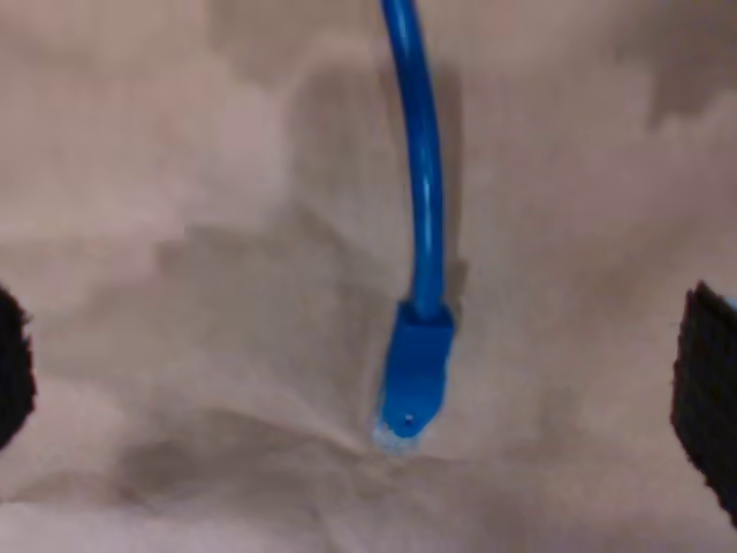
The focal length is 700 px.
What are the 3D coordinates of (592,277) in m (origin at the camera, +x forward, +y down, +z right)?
(0.198, 0.001, 0.061)

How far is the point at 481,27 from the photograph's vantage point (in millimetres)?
176

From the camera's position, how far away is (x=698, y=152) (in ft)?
0.592

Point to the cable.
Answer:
[425,207]

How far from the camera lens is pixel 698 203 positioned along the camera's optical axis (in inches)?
7.29

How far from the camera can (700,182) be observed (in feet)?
0.601

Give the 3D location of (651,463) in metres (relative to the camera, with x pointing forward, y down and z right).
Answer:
(0.220, 0.059, 0.085)

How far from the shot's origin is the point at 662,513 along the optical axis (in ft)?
0.743

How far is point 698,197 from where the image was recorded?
185 mm

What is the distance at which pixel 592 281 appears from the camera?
198mm

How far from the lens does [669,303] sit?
197mm

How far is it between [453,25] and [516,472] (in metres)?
0.139

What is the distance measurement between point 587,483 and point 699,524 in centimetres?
3.8
